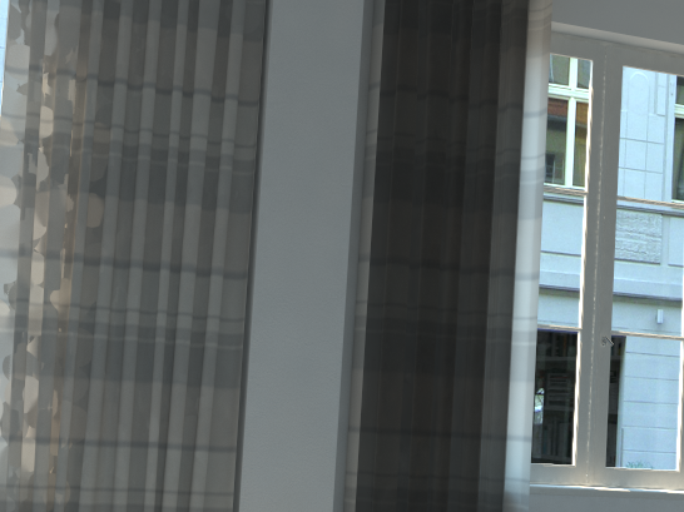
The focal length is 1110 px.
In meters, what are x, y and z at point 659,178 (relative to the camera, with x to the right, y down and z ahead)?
(1.44, -0.35, 5.17)

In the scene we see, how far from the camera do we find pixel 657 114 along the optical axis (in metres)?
5.20

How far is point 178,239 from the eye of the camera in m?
4.20

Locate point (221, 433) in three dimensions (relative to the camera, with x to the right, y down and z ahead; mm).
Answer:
(-459, 675, 4171)

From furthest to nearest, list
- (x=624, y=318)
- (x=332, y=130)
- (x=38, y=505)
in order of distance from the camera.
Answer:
(x=624, y=318) > (x=332, y=130) > (x=38, y=505)

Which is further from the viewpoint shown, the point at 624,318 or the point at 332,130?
the point at 624,318

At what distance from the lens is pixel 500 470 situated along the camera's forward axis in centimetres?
449

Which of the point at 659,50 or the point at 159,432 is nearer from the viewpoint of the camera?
the point at 159,432

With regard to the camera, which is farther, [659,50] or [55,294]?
[659,50]

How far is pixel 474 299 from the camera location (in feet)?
14.9

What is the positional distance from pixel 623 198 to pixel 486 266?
908 millimetres

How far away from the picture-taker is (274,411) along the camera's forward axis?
4.19 m

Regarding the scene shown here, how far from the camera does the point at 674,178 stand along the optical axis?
17.1ft

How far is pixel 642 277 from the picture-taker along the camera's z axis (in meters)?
5.09

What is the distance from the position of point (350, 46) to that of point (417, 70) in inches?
11.7

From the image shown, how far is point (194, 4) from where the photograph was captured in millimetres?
4332

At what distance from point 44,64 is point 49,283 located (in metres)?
0.83

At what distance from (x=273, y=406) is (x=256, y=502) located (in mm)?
368

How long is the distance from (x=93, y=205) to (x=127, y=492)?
107 centimetres

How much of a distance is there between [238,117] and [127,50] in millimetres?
498

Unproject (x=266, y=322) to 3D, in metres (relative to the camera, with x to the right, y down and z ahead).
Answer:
(-0.29, 0.25, 4.22)

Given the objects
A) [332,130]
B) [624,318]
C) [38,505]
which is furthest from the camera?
[624,318]

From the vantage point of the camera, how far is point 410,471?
436 centimetres
